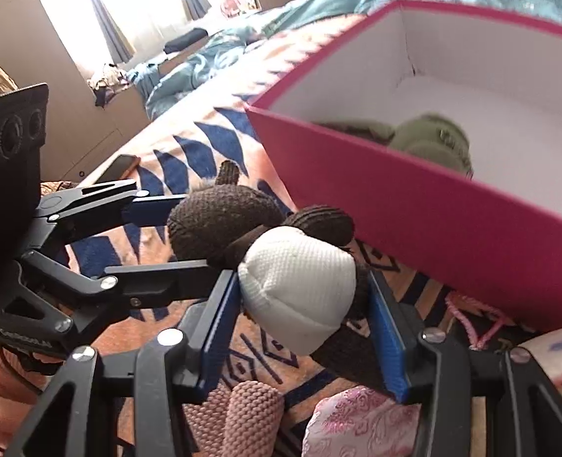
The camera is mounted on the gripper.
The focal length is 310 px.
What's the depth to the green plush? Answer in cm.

Looks like 17.5 cm.

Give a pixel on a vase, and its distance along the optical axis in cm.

I don't see the vase anywhere in the frame.

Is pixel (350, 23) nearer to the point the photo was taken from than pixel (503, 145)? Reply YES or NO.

NO.

